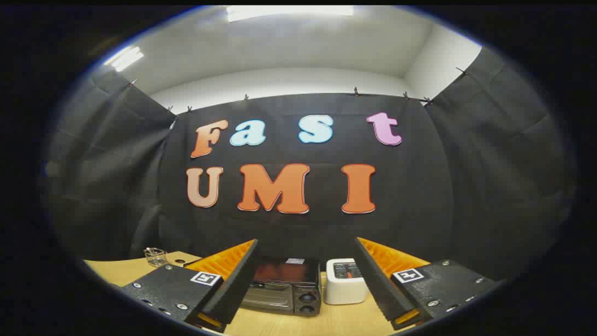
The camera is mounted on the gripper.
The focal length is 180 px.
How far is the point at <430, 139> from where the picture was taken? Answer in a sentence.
Measured from the camera, the point at <430, 139> is 33.0 inches away.

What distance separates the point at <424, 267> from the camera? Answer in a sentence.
The point at <424, 267> lies at roughly 2.5 inches from the camera.

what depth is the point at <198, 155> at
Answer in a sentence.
The point at <198, 155> appears at a camera distance of 40.7 inches.

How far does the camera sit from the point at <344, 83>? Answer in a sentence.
The depth at the point at <344, 83> is 78.3 inches.

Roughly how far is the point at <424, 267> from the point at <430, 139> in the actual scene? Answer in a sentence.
The point at <424, 267> and the point at <430, 139> sit about 43.5 inches from each other.

